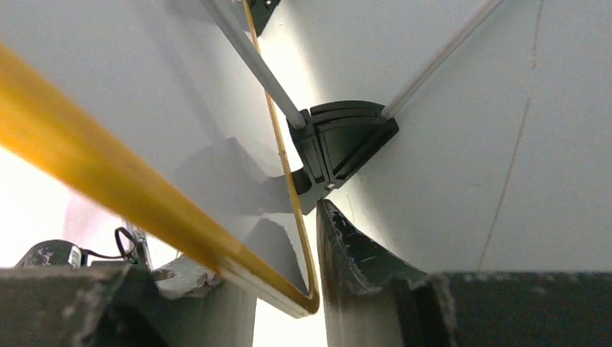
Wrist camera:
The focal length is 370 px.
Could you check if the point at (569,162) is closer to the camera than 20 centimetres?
Yes

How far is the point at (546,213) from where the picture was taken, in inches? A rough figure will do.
4 inches

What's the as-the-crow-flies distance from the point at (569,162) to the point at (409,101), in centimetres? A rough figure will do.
6 centimetres

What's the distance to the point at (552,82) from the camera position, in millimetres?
99 millimetres

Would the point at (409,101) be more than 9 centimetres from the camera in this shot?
Yes

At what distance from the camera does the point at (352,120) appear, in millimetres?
144 millimetres

